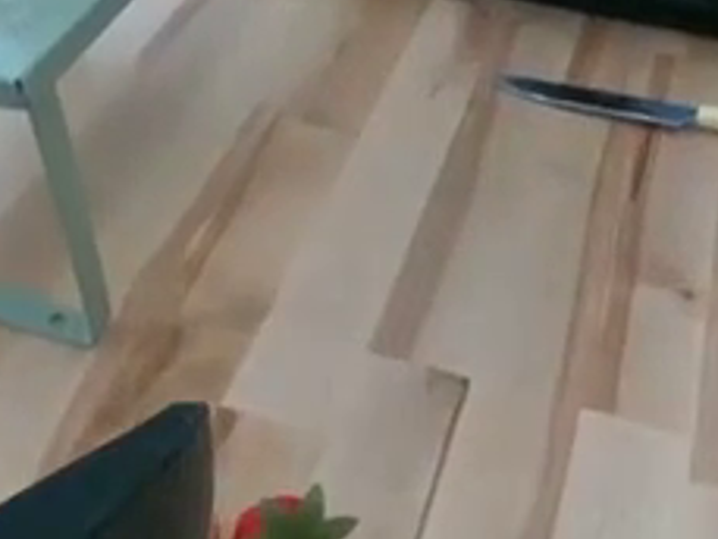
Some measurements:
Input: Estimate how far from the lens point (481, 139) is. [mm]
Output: approx. 498 millimeters
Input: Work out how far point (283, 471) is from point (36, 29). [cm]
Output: approx. 17.1 centimeters
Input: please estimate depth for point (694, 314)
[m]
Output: approx. 0.422 meters
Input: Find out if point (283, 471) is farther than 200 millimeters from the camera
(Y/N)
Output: Y
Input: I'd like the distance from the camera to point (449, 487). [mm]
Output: approx. 363 millimeters
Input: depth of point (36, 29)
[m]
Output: approx. 0.317 meters
